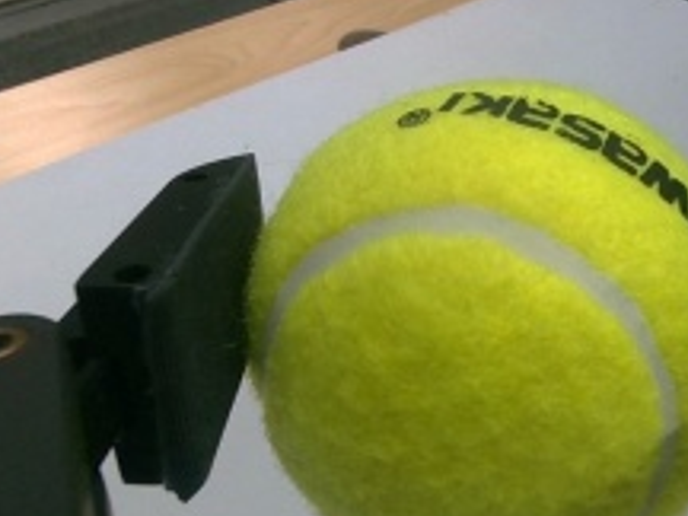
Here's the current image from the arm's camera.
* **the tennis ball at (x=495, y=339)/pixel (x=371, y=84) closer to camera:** tennis ball at (x=495, y=339)
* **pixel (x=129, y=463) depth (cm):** 8.6
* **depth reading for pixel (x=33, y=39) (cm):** 168.1
